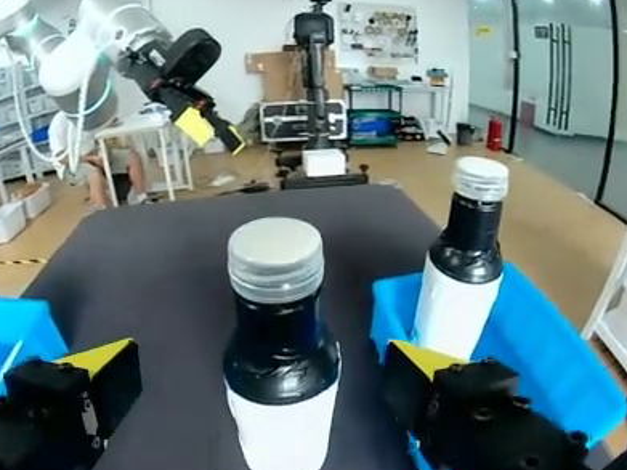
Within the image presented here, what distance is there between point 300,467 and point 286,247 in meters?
0.166

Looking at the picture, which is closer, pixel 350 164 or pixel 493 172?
pixel 493 172

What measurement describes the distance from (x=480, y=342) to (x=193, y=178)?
3142mm

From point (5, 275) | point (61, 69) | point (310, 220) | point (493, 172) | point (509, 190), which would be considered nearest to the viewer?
point (493, 172)

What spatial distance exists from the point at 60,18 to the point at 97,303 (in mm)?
5136

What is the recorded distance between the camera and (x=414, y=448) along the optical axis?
223 millimetres

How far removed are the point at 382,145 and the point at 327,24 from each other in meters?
2.015

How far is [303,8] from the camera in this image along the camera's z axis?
3.609 m

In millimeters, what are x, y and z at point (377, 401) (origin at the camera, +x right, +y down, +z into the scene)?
(60, 149, 275)

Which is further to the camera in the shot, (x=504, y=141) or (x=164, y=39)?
(x=504, y=141)

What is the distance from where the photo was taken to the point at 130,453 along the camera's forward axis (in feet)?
0.686

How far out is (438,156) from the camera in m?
3.604

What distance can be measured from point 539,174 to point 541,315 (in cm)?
377.2

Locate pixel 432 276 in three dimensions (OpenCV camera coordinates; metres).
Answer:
(0.090, 0.032, 0.245)

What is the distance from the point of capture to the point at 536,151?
3310 millimetres

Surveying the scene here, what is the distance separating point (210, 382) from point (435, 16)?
508.2 cm

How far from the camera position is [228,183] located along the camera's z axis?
116.81 inches

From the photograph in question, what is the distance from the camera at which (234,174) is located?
3157 mm

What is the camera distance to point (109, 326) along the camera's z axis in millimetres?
342

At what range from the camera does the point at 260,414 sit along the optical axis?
0.499 feet

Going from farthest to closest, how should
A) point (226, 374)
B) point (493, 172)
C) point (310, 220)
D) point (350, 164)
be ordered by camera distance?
point (350, 164) → point (310, 220) → point (493, 172) → point (226, 374)

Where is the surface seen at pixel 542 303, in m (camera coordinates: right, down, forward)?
(0.228, 0.068, 0.274)

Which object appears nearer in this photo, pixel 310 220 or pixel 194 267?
pixel 194 267
